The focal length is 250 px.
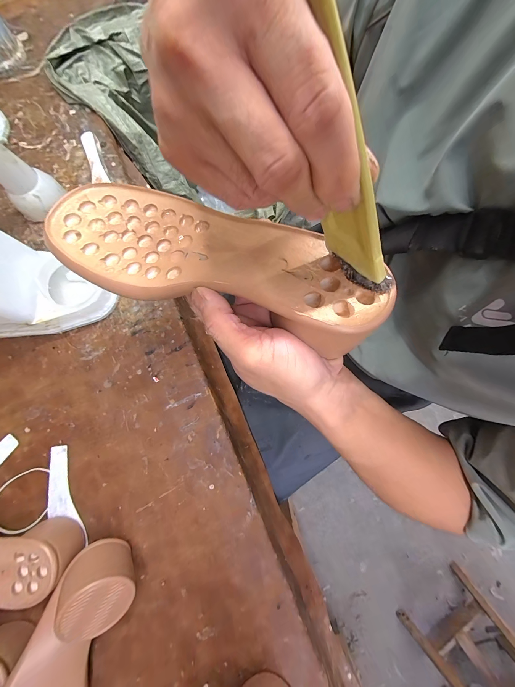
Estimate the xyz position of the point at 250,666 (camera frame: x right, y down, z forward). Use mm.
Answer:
(-8, 376, 294)

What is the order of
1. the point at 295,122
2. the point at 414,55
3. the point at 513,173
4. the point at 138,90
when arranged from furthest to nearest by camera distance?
the point at 138,90, the point at 414,55, the point at 513,173, the point at 295,122

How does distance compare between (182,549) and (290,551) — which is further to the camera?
(290,551)

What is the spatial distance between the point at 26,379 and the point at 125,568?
0.272 metres

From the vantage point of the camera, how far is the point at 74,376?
13.73 inches

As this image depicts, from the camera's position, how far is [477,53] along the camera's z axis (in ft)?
0.499

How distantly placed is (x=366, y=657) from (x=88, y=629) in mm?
1160

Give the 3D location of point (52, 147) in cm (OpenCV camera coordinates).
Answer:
(-33.2, -31.9, 41.0)

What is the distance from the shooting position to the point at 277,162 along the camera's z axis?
8.6cm

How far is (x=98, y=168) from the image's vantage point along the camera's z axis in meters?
0.398

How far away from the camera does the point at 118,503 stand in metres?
0.323

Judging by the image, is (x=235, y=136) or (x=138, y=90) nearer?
(x=235, y=136)

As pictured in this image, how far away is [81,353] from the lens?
354 millimetres

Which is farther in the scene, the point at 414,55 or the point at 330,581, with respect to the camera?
the point at 330,581

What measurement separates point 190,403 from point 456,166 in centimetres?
34.9

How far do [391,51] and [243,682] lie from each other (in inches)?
24.08

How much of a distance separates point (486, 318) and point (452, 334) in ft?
0.074

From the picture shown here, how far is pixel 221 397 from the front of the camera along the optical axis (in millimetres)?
402

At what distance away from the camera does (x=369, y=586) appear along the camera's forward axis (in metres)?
0.919

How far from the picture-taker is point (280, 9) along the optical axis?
68mm

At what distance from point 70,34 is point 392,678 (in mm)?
1908

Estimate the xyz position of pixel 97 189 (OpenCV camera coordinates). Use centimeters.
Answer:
(-12.9, -12.4, 20.3)

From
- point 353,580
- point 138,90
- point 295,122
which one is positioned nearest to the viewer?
point 295,122
